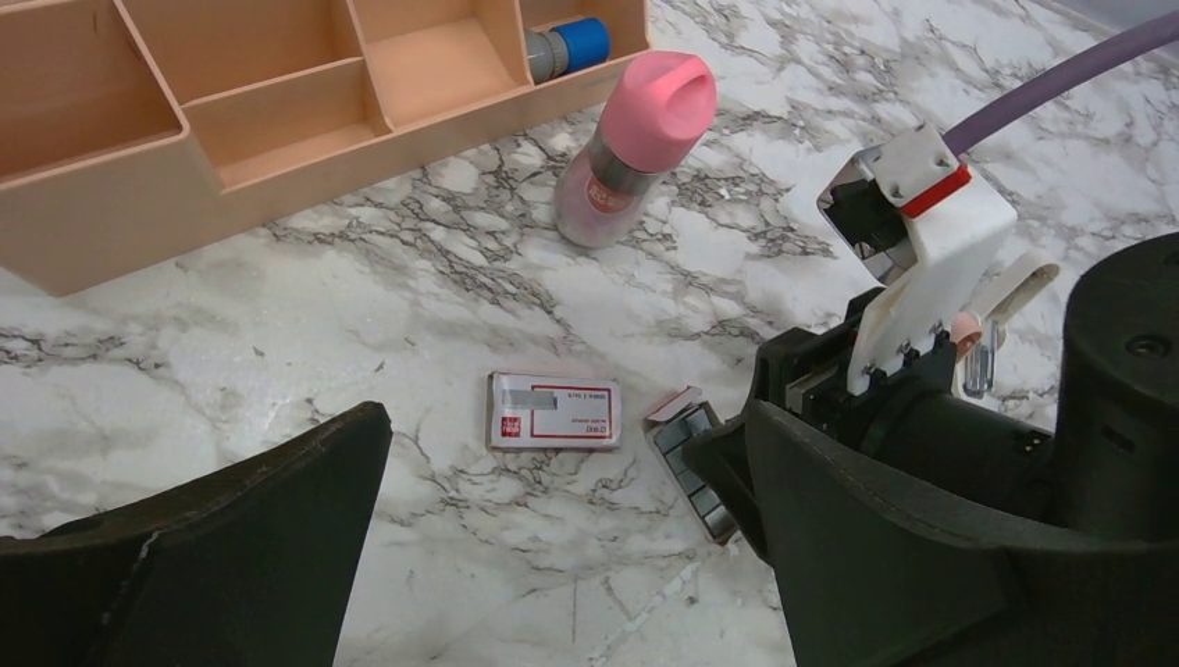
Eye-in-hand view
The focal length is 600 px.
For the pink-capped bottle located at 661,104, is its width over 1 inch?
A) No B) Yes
B) Yes

